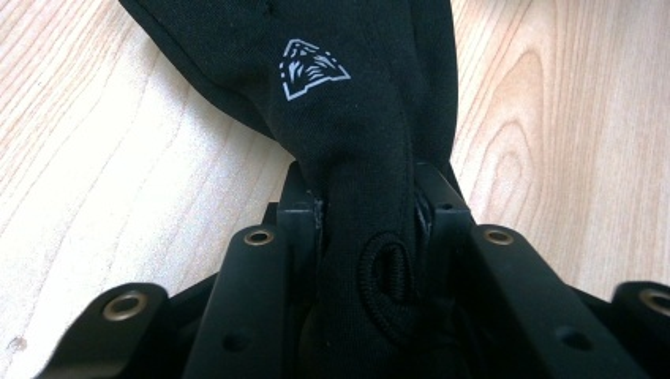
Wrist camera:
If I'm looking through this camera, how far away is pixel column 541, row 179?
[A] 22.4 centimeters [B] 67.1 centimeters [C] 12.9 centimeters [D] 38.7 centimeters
[C] 12.9 centimeters
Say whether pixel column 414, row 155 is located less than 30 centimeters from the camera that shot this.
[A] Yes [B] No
[A] Yes
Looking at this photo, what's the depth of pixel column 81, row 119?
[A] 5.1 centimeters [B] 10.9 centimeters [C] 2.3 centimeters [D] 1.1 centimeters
[B] 10.9 centimeters
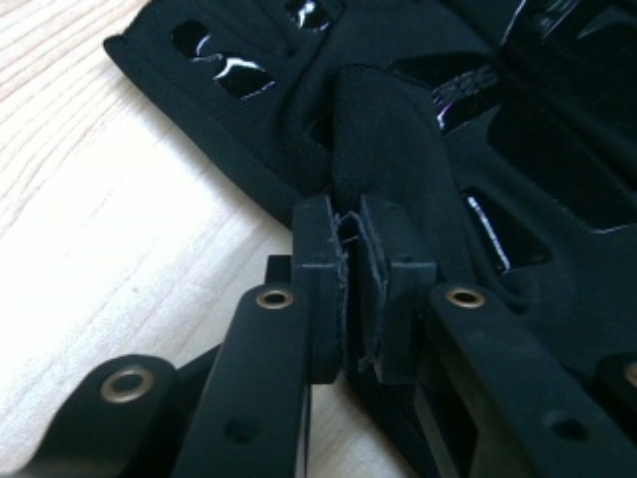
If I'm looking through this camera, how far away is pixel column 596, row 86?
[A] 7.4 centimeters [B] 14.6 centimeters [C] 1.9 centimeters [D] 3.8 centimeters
[B] 14.6 centimeters
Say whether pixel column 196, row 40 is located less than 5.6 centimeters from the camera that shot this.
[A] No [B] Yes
[A] No
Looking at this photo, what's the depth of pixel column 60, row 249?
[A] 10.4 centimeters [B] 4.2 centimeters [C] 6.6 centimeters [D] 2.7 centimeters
[A] 10.4 centimeters
